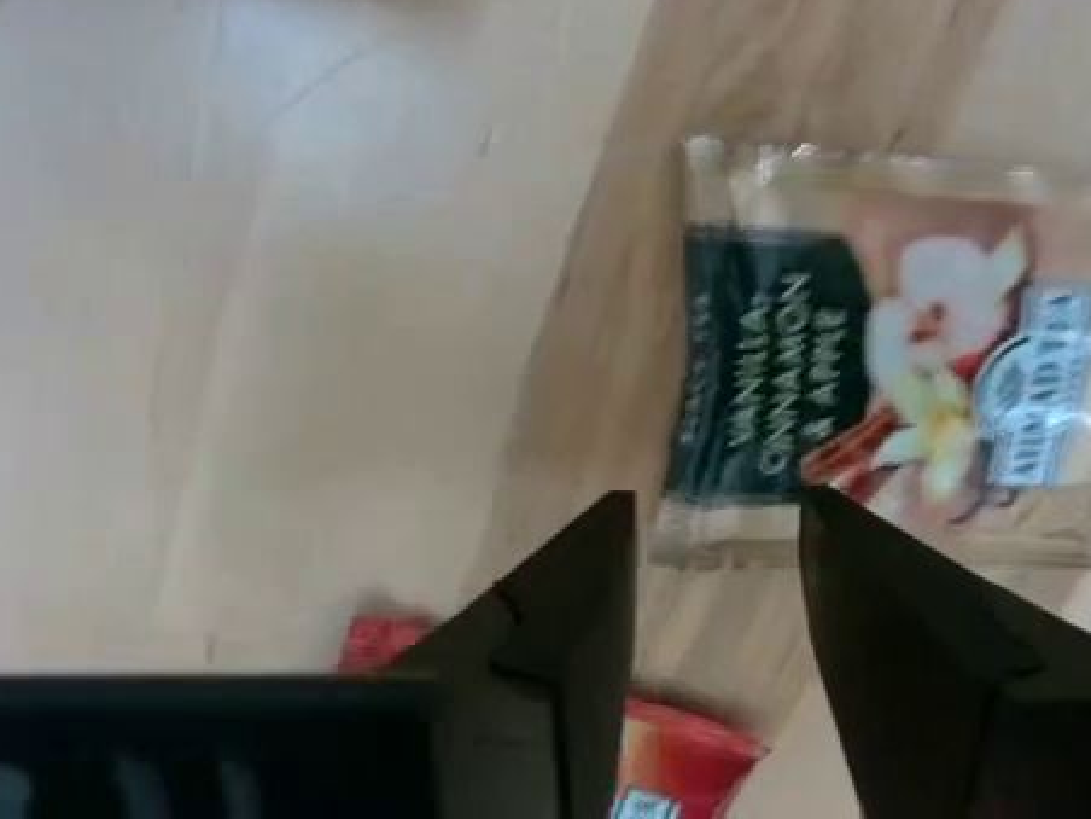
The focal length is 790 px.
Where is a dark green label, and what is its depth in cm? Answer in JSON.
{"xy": [778, 392], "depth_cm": 12.0}
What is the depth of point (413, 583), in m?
0.128
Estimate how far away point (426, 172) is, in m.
0.109
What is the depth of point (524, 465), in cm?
12.3
